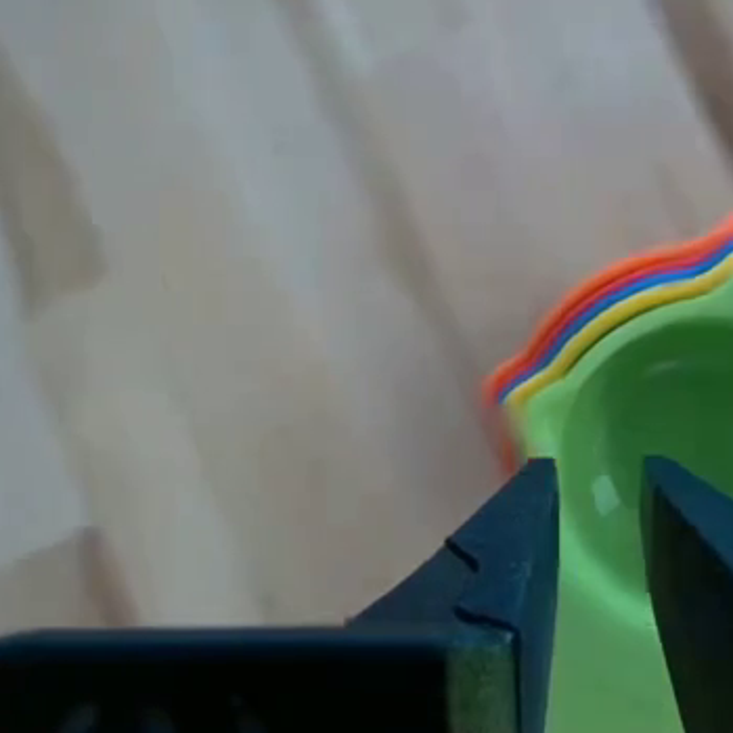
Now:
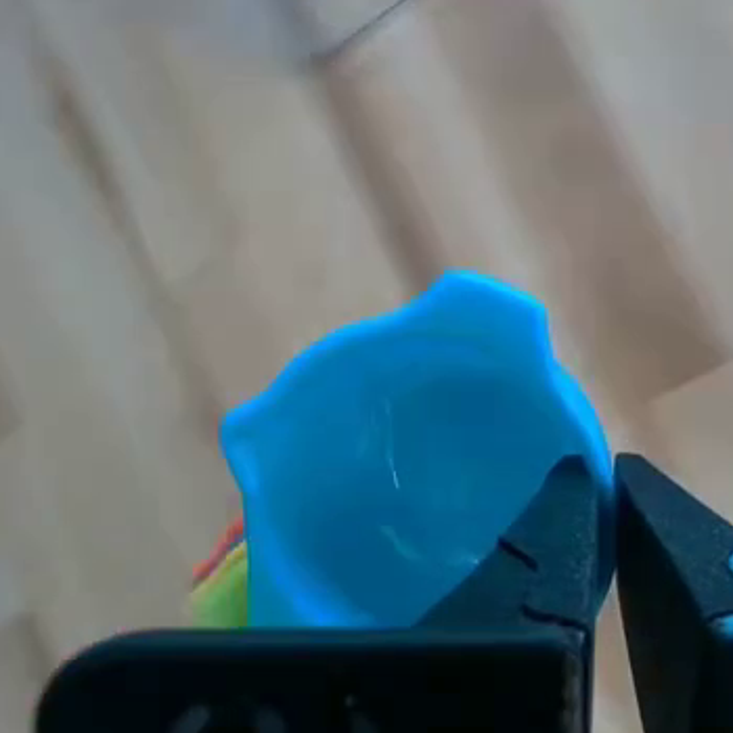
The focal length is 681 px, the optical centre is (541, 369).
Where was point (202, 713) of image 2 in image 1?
on the gripper
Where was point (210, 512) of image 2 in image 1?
[387, 379]
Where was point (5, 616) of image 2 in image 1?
[55, 538]
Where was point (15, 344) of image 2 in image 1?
[114, 165]
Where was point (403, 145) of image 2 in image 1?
out of view
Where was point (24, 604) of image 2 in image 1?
[87, 519]
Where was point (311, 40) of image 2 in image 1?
out of view
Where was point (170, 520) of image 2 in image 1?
[326, 393]
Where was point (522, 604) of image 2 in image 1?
on the gripper
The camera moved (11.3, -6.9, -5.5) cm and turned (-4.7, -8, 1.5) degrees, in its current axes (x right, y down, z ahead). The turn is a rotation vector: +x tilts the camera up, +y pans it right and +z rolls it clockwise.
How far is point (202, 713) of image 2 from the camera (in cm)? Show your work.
Same point in image 1: it moves with the camera, so can't triangulate
Depth by eye ≈ 3.5 cm
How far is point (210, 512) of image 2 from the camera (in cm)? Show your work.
Same point in image 1: (387, 379)
Lens distortion: small
Corrected for the turn = (387, 379) rotated by (4.7, 8, -1.5) degrees = (484, 326)
Disparity in x = 484 - 210 = 274 px
Pixels from centre = 484 - 541 = -57 px
Depth = (focal length × move right - pixels from centre × move ahead) / disparity = (681 × 11.3 - (-57) × (-5.5)) / 274 = (7695.3 - 313.5) / 274 = 7381.8 / 274 = 26.9 cm
